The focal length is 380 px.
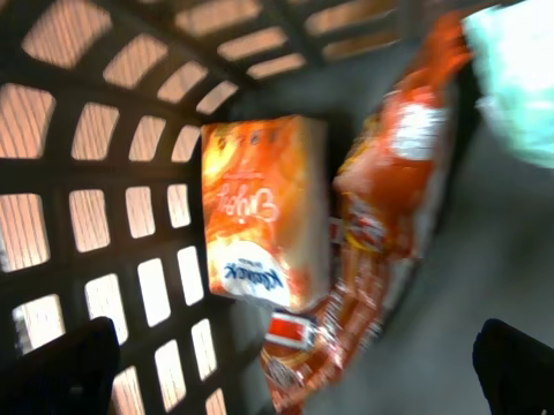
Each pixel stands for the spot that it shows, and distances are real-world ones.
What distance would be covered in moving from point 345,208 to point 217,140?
0.193ft

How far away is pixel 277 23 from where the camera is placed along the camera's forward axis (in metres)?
0.114

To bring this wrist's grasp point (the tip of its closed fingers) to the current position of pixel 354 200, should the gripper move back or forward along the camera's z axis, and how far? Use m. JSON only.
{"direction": "forward", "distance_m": 0.047}

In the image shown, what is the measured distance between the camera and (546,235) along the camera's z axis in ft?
0.463

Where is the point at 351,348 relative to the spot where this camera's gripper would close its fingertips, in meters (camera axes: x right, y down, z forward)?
(0.027, 0.024, 0.056)

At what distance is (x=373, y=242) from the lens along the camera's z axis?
0.480 feet

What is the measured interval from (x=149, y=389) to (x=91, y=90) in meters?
0.109

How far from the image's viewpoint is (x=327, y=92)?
0.516 ft

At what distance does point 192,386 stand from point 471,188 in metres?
0.146

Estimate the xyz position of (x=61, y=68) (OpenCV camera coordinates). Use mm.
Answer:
(-58, -38, 104)

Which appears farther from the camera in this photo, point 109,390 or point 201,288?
point 201,288

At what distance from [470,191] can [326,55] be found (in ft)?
0.260

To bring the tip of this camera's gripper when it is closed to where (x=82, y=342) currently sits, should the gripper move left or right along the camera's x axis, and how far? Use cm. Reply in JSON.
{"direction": "left", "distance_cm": 4.7}

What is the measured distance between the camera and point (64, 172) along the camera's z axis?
0.118m

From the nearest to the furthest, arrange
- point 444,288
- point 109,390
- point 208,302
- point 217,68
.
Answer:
point 109,390 → point 217,68 → point 444,288 → point 208,302

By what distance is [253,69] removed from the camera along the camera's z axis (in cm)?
14.5

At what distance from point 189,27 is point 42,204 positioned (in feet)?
0.225

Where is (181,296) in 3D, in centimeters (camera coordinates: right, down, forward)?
(-4.1, 3.9, 16.5)

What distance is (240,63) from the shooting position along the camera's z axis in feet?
0.456

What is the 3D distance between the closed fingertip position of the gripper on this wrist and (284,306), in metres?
0.055

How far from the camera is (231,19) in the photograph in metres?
0.110

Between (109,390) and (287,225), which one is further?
(287,225)

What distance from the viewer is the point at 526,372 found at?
7.3cm

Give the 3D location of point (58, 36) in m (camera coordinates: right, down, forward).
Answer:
(-0.055, -0.043, 0.096)

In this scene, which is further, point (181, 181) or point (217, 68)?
point (181, 181)

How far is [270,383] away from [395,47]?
14.3cm

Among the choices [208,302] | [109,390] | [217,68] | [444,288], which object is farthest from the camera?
[208,302]
